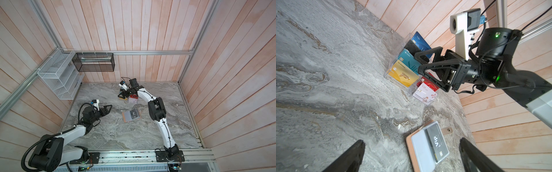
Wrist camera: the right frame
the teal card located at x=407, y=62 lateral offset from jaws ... left 0.7 centimetres
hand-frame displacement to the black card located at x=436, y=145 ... right 7.7 centimetres; down 18.3 centimetres; forward 12.3 centimetres
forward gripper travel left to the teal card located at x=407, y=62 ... 21.1 centimetres
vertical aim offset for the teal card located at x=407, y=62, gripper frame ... up 2.7 centimetres
